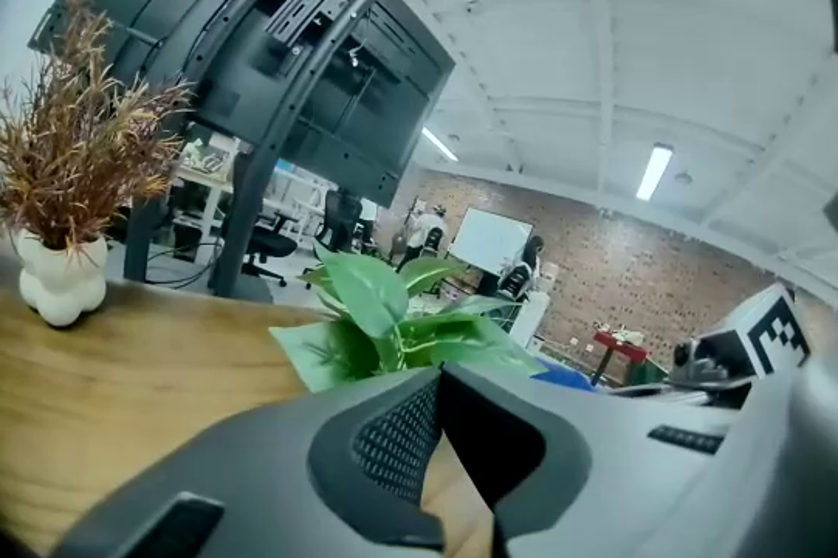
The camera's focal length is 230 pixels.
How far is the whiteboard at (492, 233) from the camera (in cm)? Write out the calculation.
Real size ≈ 90.2 cm
Endpoints: (478, 267), (501, 215)
Apparent size = √((501 − 478)² + (267 − 215)²) = 57 px
Distance = focal length × real size / apparent size = 230 × 90.2 / 57 = 364.0 cm
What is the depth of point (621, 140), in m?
2.09
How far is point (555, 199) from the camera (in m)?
3.41
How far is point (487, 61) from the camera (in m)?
2.03
